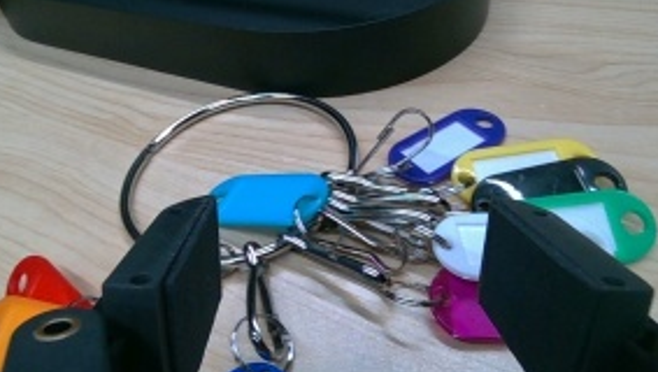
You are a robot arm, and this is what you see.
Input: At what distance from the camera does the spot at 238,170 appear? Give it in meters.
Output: Estimated at 0.184 meters.
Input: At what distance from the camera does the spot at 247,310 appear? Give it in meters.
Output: Estimated at 0.131 meters.
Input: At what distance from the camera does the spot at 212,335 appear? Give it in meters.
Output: Estimated at 0.137 meters.
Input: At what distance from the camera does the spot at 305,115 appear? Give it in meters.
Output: Estimated at 0.203 meters.
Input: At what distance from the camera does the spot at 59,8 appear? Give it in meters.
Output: Estimated at 0.239 meters.
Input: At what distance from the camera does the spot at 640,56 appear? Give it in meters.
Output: Estimated at 0.209 meters.
